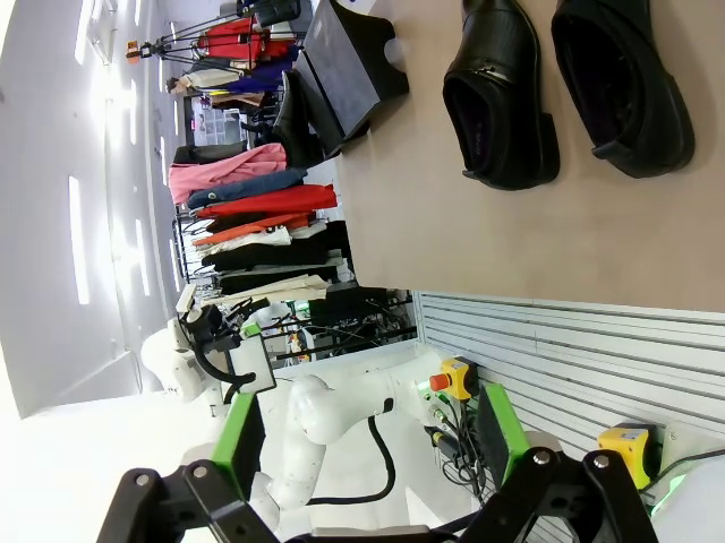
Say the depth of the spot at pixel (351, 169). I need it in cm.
104.7
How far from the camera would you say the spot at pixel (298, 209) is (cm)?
217.8
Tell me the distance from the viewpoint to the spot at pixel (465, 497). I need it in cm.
104.9
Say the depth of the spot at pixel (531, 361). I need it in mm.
705
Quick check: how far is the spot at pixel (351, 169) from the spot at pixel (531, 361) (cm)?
65.3
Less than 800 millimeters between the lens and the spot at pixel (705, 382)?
Yes
